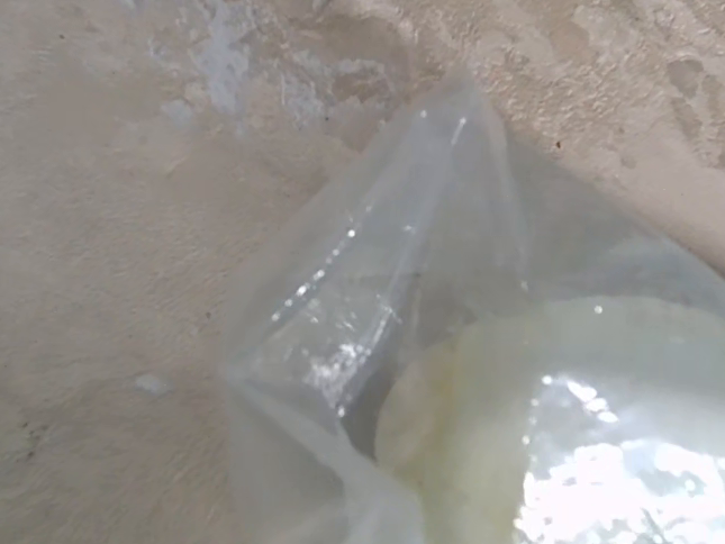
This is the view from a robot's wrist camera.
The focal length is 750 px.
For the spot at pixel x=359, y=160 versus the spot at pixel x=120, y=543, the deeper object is the spot at pixel x=359, y=160.
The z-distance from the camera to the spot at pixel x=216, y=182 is six inches.
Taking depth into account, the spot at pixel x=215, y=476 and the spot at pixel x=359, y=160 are three inches apart.
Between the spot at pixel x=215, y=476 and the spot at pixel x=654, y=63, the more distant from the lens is the spot at pixel x=654, y=63.
